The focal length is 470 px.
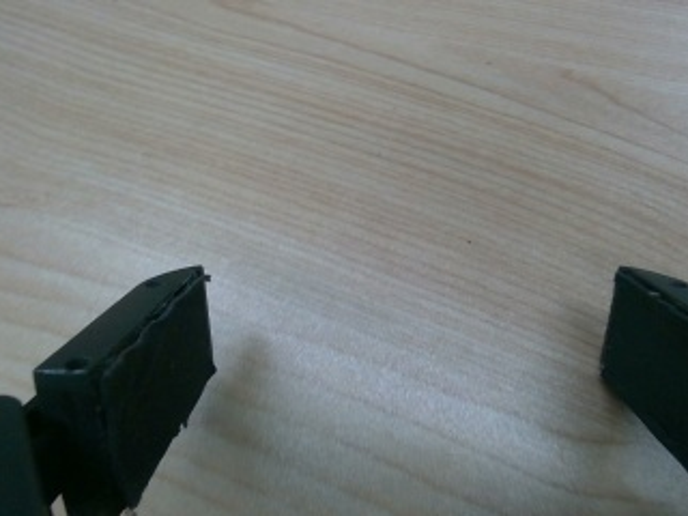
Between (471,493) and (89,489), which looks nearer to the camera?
(89,489)

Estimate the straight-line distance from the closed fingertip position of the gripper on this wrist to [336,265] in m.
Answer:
0.017

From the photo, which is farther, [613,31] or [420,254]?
[613,31]

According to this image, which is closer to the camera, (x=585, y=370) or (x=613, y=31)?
(x=585, y=370)

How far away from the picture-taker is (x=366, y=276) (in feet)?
0.367

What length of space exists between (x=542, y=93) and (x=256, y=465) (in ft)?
0.397

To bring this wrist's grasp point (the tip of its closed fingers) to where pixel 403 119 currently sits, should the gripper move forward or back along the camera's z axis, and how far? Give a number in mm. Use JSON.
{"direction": "forward", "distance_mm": 19}

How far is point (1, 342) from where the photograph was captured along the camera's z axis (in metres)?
0.114

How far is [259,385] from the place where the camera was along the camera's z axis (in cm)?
10.3

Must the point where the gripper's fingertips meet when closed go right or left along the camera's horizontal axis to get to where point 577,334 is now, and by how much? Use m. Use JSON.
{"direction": "right", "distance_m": 0.037}

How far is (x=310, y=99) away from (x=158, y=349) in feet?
0.299

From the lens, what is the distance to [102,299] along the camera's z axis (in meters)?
0.116

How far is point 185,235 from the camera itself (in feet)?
0.399

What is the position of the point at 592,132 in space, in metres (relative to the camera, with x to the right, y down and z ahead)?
(0.067, -0.034, 0.123)

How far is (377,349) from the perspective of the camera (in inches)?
4.10

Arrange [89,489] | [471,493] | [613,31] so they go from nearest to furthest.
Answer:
1. [89,489]
2. [471,493]
3. [613,31]

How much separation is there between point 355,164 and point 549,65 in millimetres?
66

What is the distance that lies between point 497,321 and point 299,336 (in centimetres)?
4.5

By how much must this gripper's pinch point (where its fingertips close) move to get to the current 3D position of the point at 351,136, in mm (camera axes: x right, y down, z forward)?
(-12, -40, 18)

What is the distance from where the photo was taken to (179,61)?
0.149 meters

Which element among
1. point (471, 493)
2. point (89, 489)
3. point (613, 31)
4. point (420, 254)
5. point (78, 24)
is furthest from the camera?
point (78, 24)

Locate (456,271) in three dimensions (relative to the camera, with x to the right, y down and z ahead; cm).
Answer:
(2.7, 0.3, 11.0)

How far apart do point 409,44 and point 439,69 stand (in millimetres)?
14

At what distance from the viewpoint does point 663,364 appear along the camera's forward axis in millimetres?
70

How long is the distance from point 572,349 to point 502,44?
0.308 feet

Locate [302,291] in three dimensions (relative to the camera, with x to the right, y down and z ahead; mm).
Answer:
(-10, 8, 112)

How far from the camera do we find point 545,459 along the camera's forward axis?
0.091m
